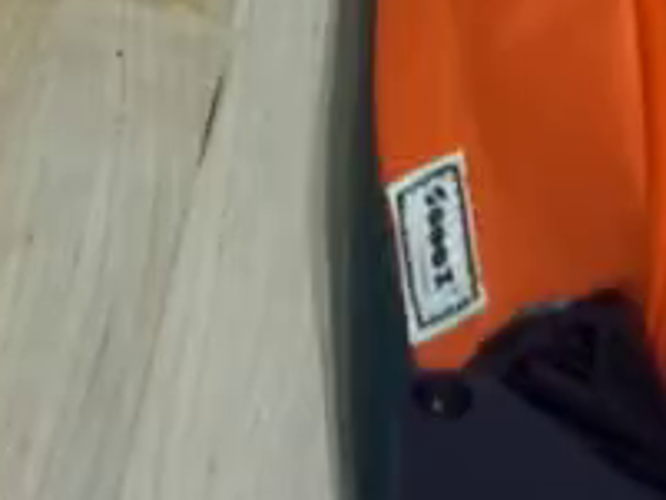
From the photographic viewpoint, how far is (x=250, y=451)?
0.26 metres

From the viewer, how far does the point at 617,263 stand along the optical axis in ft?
0.66

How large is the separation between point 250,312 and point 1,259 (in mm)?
57

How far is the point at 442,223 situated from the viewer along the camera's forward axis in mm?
223

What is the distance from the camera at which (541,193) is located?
21.2 cm

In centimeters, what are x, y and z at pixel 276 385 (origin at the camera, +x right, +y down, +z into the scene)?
(-1.2, 3.0, 27.0)

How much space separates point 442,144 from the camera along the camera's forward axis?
224mm

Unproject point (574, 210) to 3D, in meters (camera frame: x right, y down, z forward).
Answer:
(0.042, -0.007, 0.208)

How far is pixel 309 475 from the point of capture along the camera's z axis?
25.9cm

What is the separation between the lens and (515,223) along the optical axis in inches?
8.44

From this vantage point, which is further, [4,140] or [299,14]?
[299,14]

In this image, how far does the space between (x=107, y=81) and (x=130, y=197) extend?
3.7 cm

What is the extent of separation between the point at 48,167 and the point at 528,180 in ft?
0.42

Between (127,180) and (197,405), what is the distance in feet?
0.20

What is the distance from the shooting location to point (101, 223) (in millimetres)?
284

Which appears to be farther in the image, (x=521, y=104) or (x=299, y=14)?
(x=299, y=14)

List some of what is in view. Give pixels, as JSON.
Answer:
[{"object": "orange fabric", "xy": [528, 21]}]

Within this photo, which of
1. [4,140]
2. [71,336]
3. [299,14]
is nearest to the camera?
[71,336]
